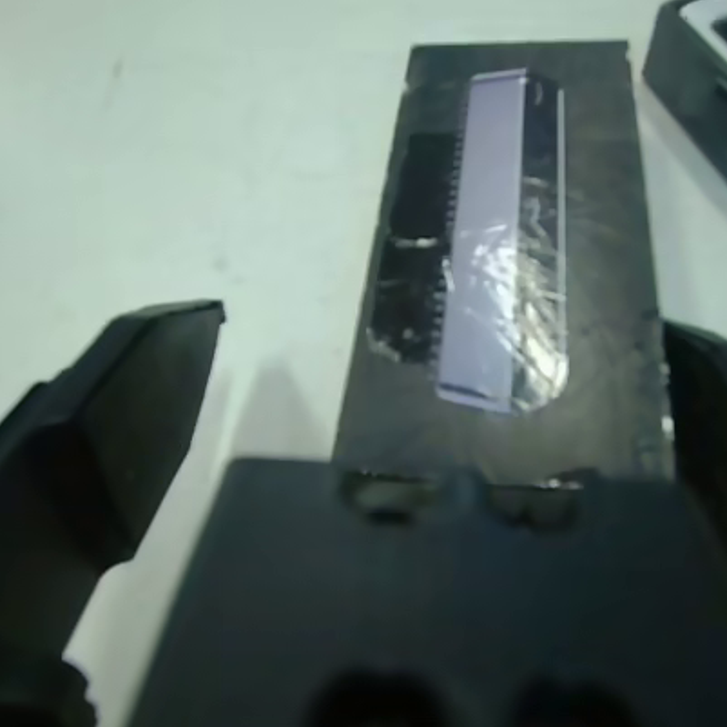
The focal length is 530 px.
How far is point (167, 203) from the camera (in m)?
0.15
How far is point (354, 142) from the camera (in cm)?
15.7
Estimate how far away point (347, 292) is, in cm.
13.3
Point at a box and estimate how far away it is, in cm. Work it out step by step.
Pixel: (555, 300)
Endpoints: (371, 267), (651, 260)
Size in pixels = √((651 − 371)² + (267 − 260)²) = 280 px
True size ≈ 5.0 cm
Depth = focal length × true size ÷ size in pixels = 530 × 5.0 ÷ 280 = 9.5 cm
